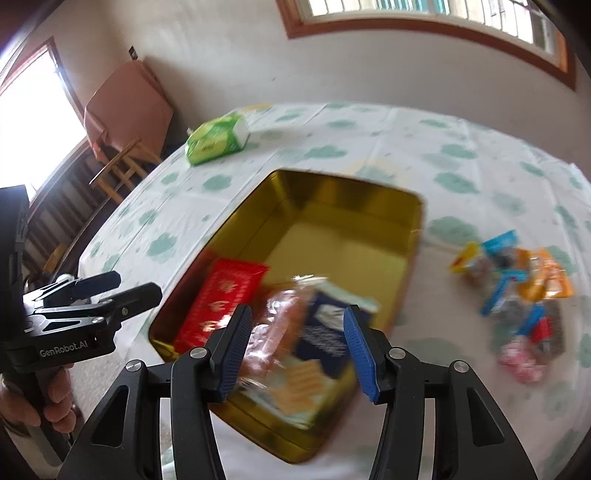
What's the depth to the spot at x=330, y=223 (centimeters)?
25.5

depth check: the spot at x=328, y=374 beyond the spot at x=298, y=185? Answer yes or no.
no

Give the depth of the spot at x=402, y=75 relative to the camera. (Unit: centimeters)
75.4

